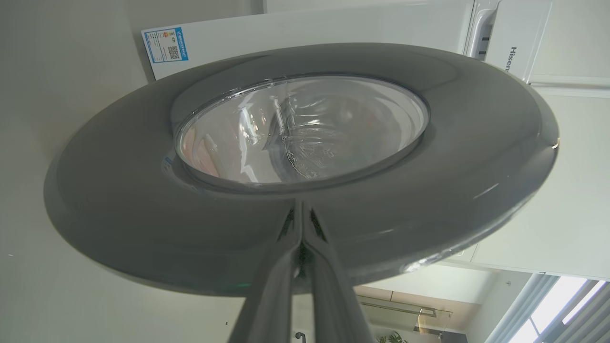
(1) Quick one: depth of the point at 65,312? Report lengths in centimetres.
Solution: approx. 41.6 centimetres
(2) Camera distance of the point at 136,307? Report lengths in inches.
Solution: approx. 22.5 inches
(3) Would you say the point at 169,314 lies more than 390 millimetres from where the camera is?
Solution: yes
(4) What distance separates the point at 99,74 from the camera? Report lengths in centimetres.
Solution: approx. 50.0 centimetres
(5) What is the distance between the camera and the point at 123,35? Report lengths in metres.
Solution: approx. 0.478 metres
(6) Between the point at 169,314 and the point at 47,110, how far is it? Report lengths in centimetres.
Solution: approx. 59.5 centimetres
